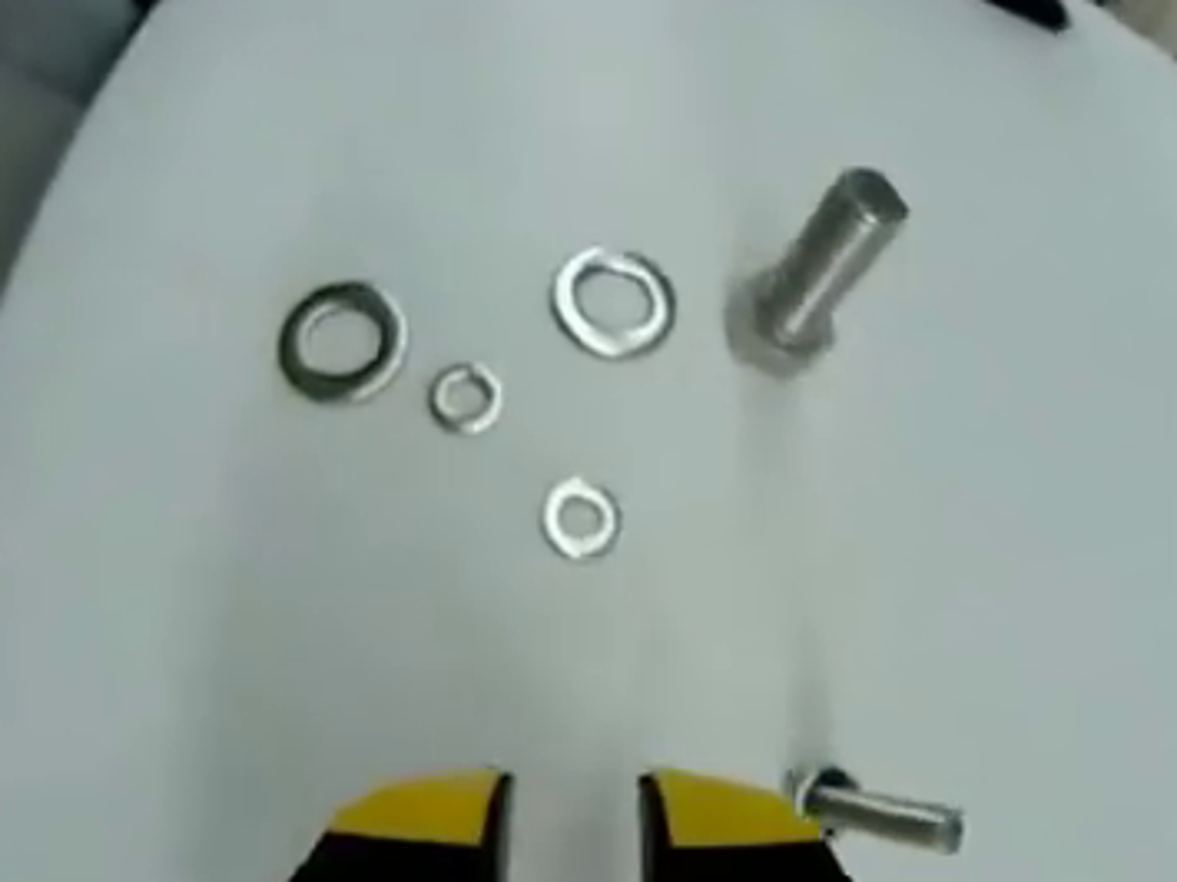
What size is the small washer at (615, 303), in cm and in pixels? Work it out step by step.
True size ≈ 3.5 cm
Endpoints: (570, 258), (654, 343)
Size in pixels = √((654 - 570)² + (343 - 258)²) = 120 px
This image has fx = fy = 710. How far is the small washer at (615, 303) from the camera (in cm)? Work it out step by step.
Distance = focal length × true size / size in pixels = 710 × 3.5 / 120 = 20.7 cm
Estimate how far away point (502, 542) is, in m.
0.171
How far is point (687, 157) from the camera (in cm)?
21.8
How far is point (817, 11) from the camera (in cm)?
26.3
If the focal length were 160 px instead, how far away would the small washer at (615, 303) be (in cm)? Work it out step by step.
Distance = focal length × true size / size in pixels = 160 × 3.5 / 120 = 4.7 cm
